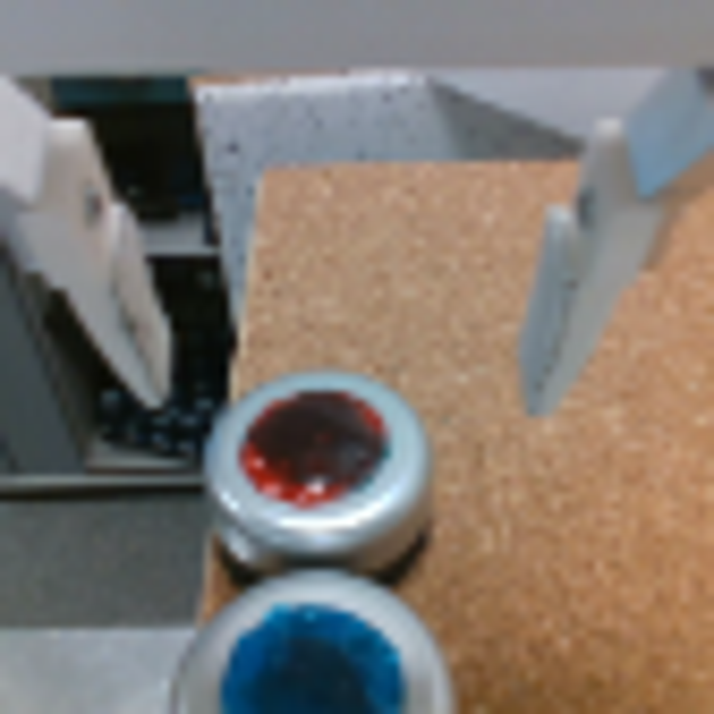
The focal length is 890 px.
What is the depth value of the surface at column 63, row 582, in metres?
~1.778 m
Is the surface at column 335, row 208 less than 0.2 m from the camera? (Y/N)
N
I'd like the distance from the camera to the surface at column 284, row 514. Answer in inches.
~9.8 in
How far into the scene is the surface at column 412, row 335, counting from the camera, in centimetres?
~35.2 cm
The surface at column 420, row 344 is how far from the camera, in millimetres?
~349 mm
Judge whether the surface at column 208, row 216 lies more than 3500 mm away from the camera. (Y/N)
N
